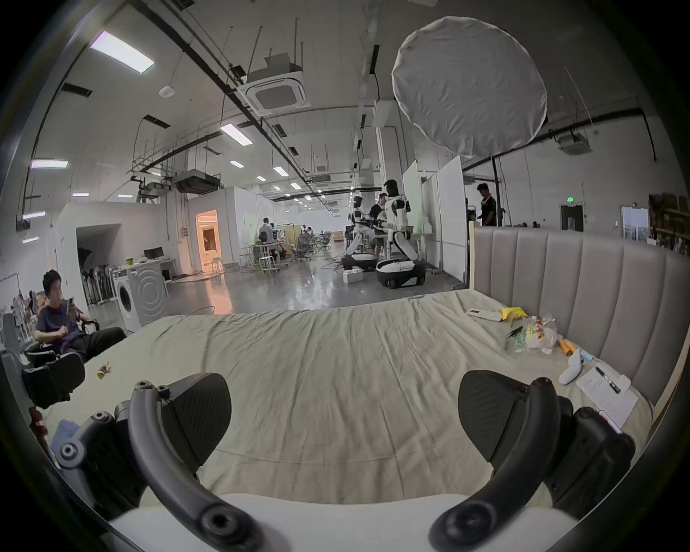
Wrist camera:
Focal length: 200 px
Question: Kindly provide the distance between point (207, 247) and point (354, 372). Give it in cm.
Answer: 798.1 centimeters

Question: What is the distance between the camera and point (327, 432) (cm)?
Answer: 32.2 centimeters

Question: What's the 3D distance point (333, 290) to point (350, 318) (cm)?
Answer: 235.7 centimeters

Question: the depth at point (354, 372) (cm)?
Answer: 50.7 centimeters

Question: Measure point (391, 442) to point (410, 170), straight line. Give it in cm.
Answer: 441.1 centimeters

